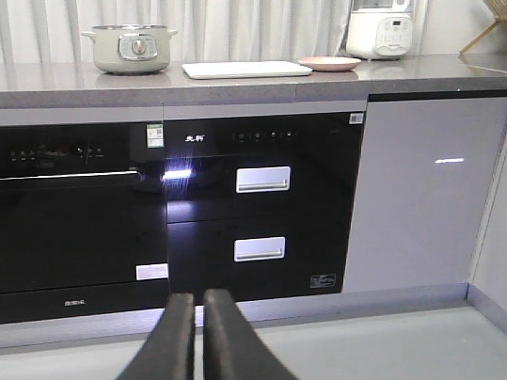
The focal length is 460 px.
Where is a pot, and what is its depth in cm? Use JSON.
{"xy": [125, 49], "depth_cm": 137.5}
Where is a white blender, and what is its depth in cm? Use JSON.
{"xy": [380, 25], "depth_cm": 166.4}
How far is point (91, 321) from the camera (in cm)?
149.9
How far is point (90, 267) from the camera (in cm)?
140.8
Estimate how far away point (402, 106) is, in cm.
135.0
